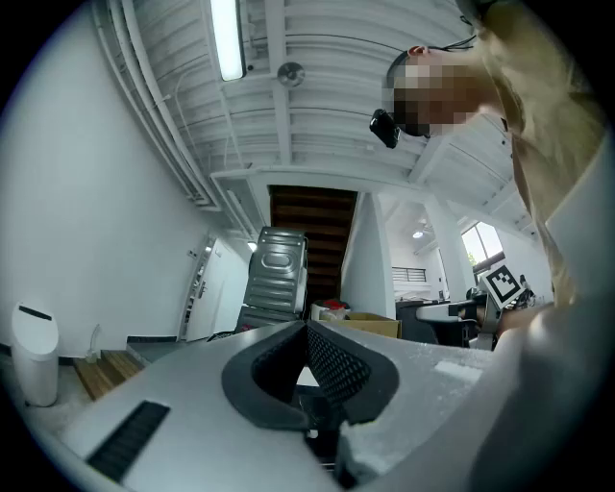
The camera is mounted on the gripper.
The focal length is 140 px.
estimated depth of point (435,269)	613 cm.
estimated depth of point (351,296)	224 cm.
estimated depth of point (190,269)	210 cm.
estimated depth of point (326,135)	139 cm.
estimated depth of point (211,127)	126 cm.
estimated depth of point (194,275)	215 cm.
